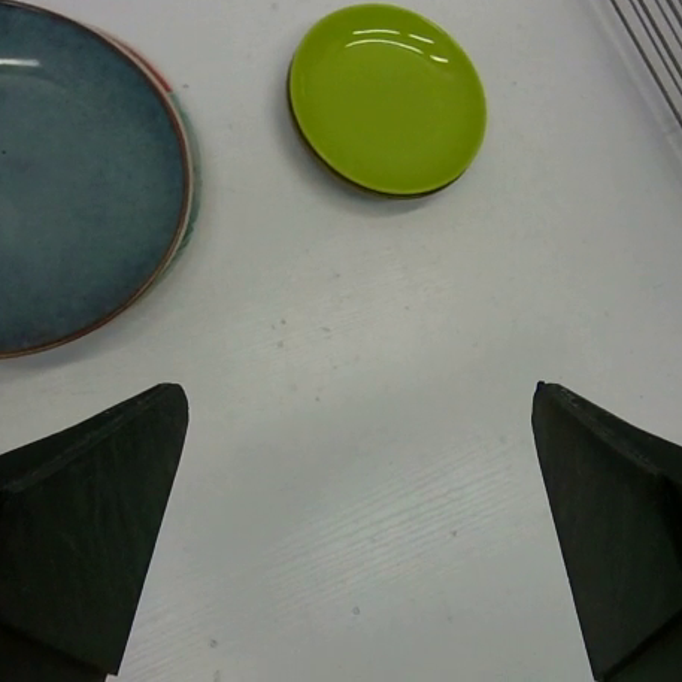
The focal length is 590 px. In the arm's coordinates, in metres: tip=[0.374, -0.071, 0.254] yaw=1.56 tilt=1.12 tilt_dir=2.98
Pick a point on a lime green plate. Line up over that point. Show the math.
Lime green plate: pixel (387, 99)
Spot straight below the gripper: (259, 434)
Error right in the picture ≈ 0.083 m
Error up in the picture ≈ 0.248 m
Picture right, in the arm's axes = (cos(yaw), sin(yaw)) = (cos(1.56), sin(1.56)) = (0.011, 1.000)
Picture up, in the arm's axes = (-sin(yaw), cos(yaw)) = (-1.000, 0.011)
Move = error right × picture right + error up × picture up = 0.083 × (0.011, 1.000) + 0.248 × (-1.000, 0.011) = (-0.247, 0.086) m
Target = tip + move = (0.374, -0.071) + (-0.247, 0.086) = (0.127, 0.015) m
Distance to move = √((-0.247)² + 0.086²) = 0.262 m
Lined up to begin with (within 0.02 m)? 0.262 ≥ 0.02, so no
